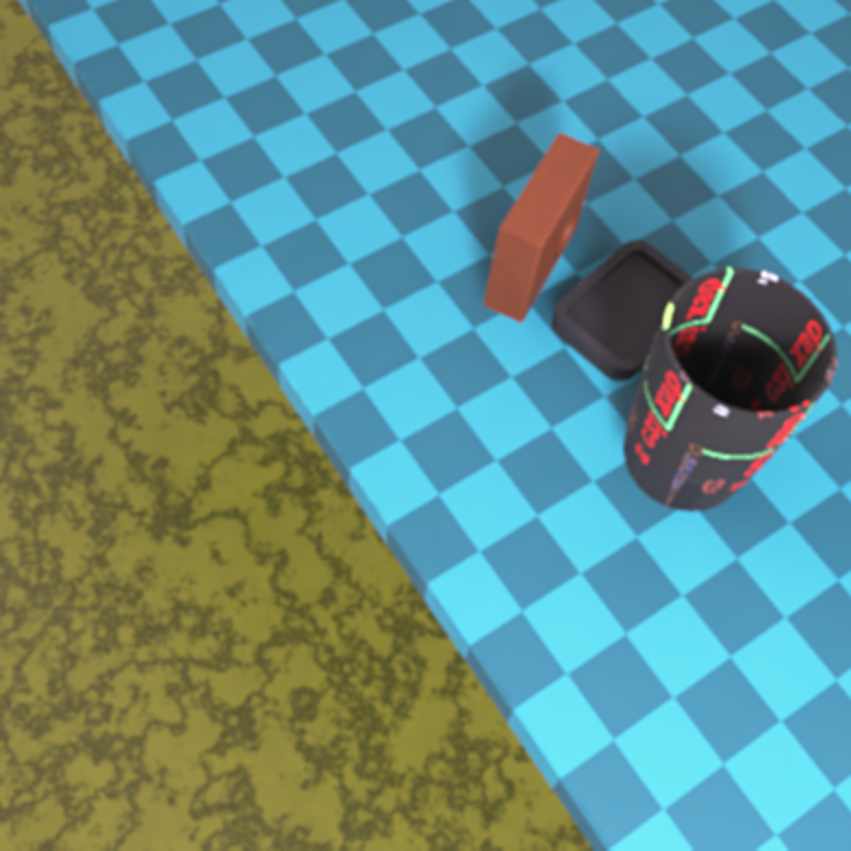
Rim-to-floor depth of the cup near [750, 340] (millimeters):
131
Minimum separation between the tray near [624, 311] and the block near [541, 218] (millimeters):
15
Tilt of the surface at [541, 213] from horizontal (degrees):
0
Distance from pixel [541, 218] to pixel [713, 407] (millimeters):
172
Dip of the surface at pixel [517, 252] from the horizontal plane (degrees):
90
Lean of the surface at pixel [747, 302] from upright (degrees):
1
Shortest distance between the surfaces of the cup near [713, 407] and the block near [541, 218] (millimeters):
87
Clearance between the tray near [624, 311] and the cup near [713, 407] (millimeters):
20
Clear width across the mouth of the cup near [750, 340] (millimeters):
84
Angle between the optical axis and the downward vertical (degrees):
27
